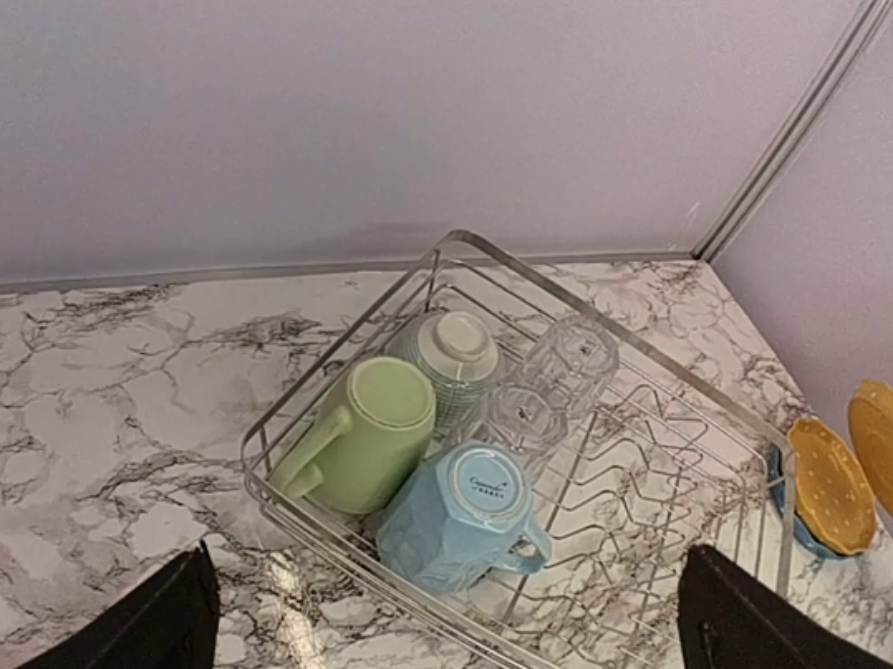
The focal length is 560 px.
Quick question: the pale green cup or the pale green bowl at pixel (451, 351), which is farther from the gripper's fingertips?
pale green bowl
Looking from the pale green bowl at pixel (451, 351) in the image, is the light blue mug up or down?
down
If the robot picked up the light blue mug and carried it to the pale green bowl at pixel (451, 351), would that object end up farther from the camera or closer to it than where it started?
farther
